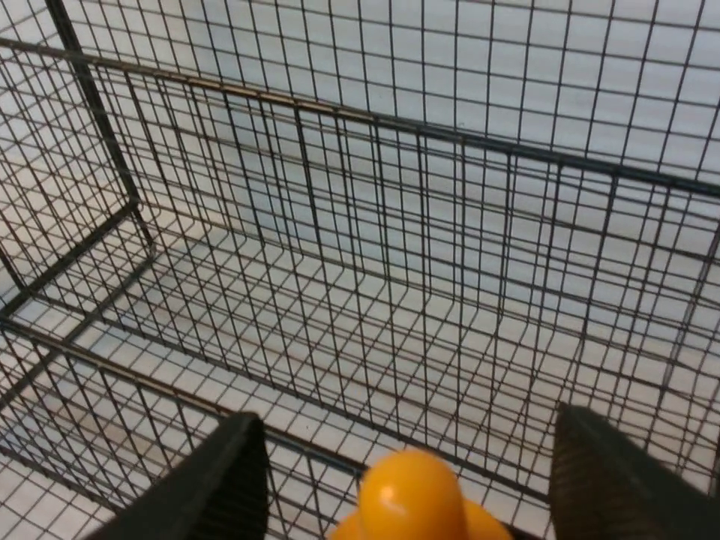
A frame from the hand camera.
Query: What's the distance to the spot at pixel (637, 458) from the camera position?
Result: Around 9.2 cm.
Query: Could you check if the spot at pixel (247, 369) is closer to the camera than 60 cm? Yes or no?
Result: yes
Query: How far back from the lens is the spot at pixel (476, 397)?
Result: Looks like 36.3 cm.
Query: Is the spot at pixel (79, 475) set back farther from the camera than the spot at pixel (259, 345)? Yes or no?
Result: no
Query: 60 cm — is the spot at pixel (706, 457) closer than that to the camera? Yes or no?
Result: yes
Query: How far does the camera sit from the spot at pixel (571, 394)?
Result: The depth is 36.1 cm.
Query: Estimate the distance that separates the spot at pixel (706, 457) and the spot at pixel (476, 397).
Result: 11.5 cm or so.
